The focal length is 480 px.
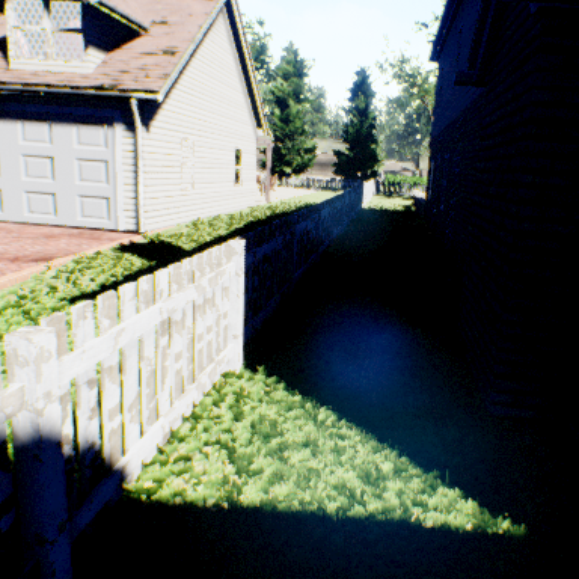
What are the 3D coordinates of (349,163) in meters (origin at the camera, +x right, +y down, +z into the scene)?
(6.26, -12.83, 48.41)

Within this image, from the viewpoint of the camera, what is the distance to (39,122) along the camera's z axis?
13173 millimetres

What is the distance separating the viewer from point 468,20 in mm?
11278

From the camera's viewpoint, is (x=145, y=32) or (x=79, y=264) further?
(x=145, y=32)

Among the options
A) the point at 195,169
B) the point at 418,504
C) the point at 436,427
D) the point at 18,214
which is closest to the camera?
the point at 418,504

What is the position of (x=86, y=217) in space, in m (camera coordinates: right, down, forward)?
(-5.23, -1.90, 13.53)

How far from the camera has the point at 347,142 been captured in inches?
1932

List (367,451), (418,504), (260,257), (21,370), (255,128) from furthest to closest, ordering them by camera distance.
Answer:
(255,128)
(260,257)
(367,451)
(418,504)
(21,370)

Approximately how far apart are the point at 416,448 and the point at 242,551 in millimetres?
1532

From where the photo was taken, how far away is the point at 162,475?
347 cm

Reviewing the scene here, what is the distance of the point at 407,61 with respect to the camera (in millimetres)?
63250

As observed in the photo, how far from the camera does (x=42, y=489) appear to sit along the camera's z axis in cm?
220

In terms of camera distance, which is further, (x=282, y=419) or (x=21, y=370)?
(x=282, y=419)

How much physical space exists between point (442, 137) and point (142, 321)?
572 inches

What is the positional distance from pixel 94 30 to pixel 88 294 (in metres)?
8.82

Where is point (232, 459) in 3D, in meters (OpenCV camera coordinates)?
(-0.37, 1.19, 3.52)

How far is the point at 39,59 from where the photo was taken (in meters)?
12.9

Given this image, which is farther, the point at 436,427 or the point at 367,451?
the point at 436,427

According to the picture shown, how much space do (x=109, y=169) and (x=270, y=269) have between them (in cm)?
853

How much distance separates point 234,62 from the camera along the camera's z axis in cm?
1836

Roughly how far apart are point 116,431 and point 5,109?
43.2ft

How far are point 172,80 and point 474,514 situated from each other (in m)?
12.7

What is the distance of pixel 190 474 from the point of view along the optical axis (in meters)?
3.47
